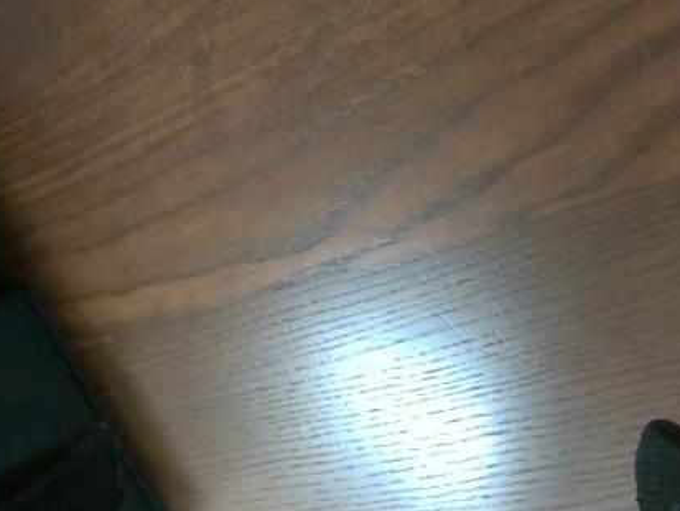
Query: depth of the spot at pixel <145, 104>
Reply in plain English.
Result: Its depth is about 9.1 in.
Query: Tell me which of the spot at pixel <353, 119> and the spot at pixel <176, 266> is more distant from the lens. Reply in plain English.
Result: The spot at pixel <176, 266> is further.
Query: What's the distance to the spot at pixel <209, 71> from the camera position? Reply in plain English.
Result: Approximately 8.5 in.
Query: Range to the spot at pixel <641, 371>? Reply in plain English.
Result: Its depth is about 7.9 in.
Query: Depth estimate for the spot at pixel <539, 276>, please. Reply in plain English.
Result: That's 7.9 in.
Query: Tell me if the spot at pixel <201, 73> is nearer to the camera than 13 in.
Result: yes
